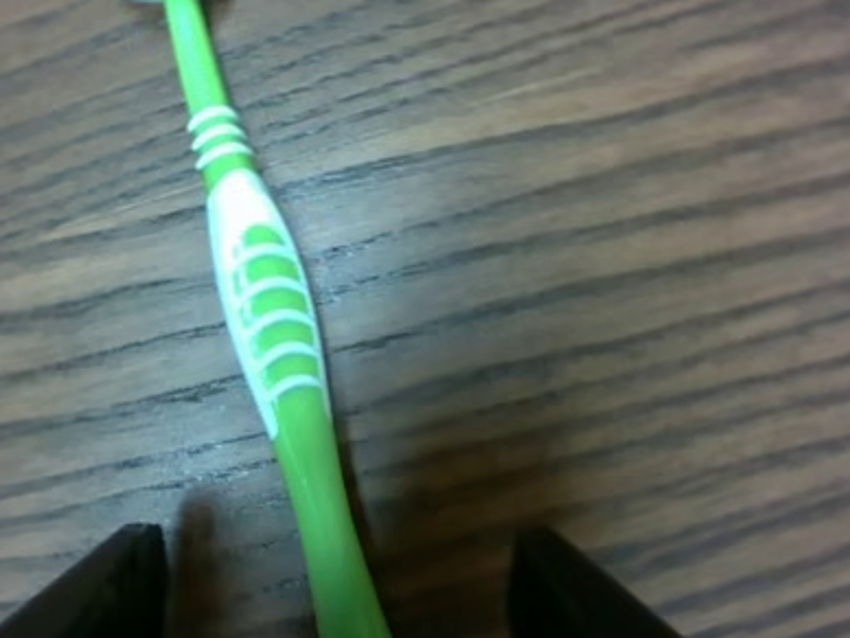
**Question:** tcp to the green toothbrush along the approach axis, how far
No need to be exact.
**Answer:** 2 cm

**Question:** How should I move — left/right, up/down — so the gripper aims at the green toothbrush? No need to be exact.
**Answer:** 1 cm to the left, 3 cm up

